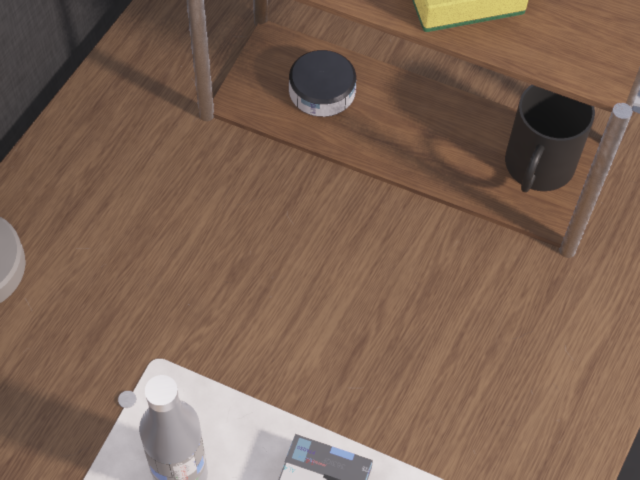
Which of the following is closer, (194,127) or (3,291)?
(3,291)

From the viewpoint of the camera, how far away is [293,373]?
1.422m

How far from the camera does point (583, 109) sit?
1495 millimetres

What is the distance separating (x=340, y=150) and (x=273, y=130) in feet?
0.291

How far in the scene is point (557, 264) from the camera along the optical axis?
1499 mm

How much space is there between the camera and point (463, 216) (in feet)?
5.017

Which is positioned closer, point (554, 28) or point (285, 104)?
point (554, 28)

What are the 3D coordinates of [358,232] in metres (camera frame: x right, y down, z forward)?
(0.047, -0.009, 1.515)

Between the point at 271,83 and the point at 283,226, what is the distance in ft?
0.683

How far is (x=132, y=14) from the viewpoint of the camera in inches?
65.92

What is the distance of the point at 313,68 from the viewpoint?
158.1 centimetres

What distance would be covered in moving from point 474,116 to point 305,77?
8.67 inches

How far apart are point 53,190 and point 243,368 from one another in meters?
0.335

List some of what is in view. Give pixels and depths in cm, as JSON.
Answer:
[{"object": "bottle", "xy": [171, 434], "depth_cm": 120.6}, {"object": "coin", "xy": [127, 399], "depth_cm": 139.9}]

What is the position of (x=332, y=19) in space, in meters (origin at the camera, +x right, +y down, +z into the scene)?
(0.017, -0.295, 1.677)

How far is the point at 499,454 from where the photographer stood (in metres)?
1.379

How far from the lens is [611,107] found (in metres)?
1.260
